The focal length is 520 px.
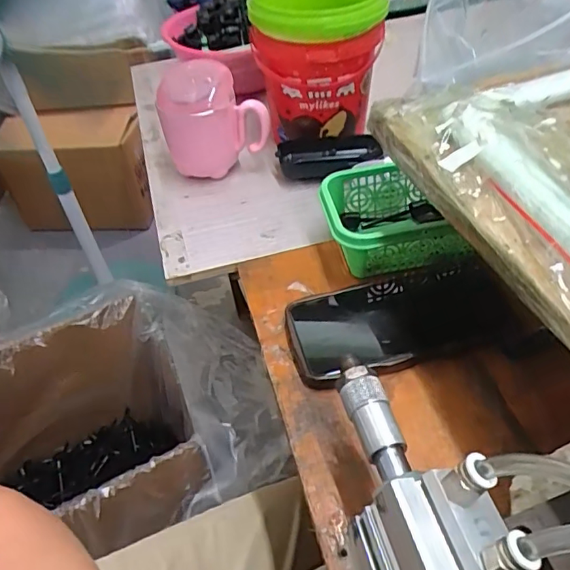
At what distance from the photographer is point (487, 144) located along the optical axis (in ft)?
0.973

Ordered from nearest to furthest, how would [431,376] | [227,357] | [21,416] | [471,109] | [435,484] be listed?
[435,484] → [471,109] → [431,376] → [227,357] → [21,416]

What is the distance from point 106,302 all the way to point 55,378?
16.1 cm

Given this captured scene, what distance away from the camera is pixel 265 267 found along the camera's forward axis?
454 mm

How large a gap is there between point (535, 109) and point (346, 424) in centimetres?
23.6

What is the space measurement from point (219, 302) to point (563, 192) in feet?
3.896

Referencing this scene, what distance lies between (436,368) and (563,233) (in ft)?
0.482

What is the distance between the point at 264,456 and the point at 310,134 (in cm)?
37.4

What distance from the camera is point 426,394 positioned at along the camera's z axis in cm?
35.6

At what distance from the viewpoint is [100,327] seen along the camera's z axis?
31.20 inches

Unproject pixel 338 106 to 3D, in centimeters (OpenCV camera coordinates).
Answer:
(5.4, -18.0, 52.0)

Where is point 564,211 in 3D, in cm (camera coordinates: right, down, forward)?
(13.7, -3.6, 25.3)

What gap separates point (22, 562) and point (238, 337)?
0.587 m

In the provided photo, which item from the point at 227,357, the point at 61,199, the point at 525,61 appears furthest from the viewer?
the point at 61,199

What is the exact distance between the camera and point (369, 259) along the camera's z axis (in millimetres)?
411

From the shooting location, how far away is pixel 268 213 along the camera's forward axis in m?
0.507

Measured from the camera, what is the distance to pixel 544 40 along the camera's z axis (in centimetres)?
39.8

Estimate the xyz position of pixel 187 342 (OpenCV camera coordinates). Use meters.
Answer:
(-0.134, 0.079, 0.707)

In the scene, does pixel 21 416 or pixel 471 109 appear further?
pixel 21 416

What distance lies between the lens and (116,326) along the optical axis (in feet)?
2.640

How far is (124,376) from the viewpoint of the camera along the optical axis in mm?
863

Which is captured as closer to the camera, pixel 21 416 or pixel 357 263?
pixel 357 263

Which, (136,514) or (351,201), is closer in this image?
(351,201)
